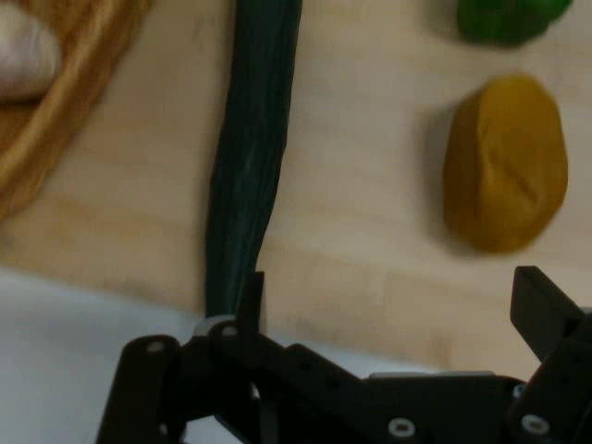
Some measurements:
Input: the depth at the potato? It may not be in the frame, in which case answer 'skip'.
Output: 27.8 cm
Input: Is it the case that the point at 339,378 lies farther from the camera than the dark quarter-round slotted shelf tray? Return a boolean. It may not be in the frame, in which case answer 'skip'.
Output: skip
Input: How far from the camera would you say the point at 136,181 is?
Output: 30.9 cm
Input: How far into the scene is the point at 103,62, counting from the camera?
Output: 29.8 cm
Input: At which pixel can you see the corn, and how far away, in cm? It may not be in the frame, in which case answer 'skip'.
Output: skip
